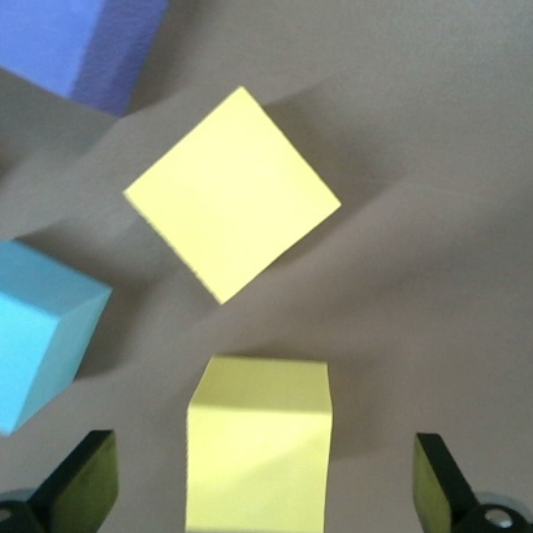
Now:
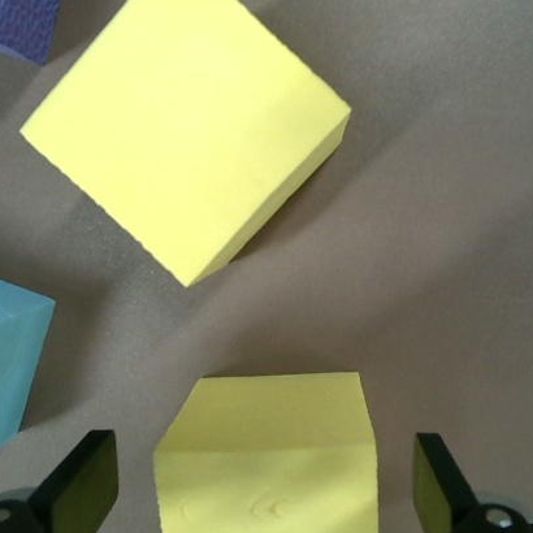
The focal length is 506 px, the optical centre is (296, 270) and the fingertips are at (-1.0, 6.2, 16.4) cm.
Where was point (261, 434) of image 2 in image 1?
[258, 401]
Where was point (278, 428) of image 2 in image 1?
[269, 397]
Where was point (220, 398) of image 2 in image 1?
[228, 371]
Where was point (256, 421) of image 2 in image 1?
[254, 391]
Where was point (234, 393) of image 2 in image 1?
[238, 368]
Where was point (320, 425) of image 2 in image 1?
[296, 398]
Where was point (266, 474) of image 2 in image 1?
[258, 427]
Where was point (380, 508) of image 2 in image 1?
[330, 463]
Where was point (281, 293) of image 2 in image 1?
[279, 301]
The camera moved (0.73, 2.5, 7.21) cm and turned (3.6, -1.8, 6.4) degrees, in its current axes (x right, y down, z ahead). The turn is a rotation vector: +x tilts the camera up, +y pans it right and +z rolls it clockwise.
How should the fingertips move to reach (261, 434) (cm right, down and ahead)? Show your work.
Match in image 1: (258, 401)
Lens distortion: small
Without the rotation = (258, 401) rotated by (-3.6, 1.8, -6.4) degrees = (290, 438)
Shift in x = 290 − 261 = 29 px
Pixels from centre = 290 − 296 = -6 px
Depth = (focal length × move right − pixels from centre × move ahead) / shift = (506 × 0.73 − (-6) × 7.21) / 29 = (369.38 − (-43.26)) / 29 = 412.64 / 29 = 14.2 cm
Right of the camera = (x − centre x) × depth / focal length = (261 − 296) × 14.2 / 506 = -1.0 cm
Down from the camera = (y − centre y) × depth / focal length = (434 − 270) × 14.2 / 506 = 4.6 cm
Offset = (right, down, depth) − fingertips = (-1.0, 4.6, 14.2) − (-1.0, 6.2, 16.4) = (0.0, -1.6, -2.2) cm
Between the fingers? maybe
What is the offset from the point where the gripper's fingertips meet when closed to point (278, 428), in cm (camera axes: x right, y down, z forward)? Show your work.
Match in image 1: (269, 397)
Lens distortion: small
Without the rotation = (269, 397) rotated by (-3.6, 1.8, -6.4) degrees = (301, 433)
Shift in x = 301 − 278 = 23 px
Pixels from centre = 301 − 296 = 5 px
Depth = (focal length × move right − pixels from centre × move ahead) / shift = (506 × 0.73 − 5 × 7.21) / 23 = (369.38 − 36.05) / 23 = 333.33 / 23 = 14.5 cm
Right of the camera = (x − centre x) × depth / focal length = (278 − 296) × 14.5 / 506 = -0.5 cm
Down from the camera = (y − centre y) × depth / focal length = (428 − 270) × 14.5 / 506 = 4.5 cm
Offset = (right, down, depth) − fingertips = (-0.5, 4.5, 14.5) − (-1.0, 6.2, 16.4) = (0.5, -1.7, -1.9) cm
Between the fingers? no
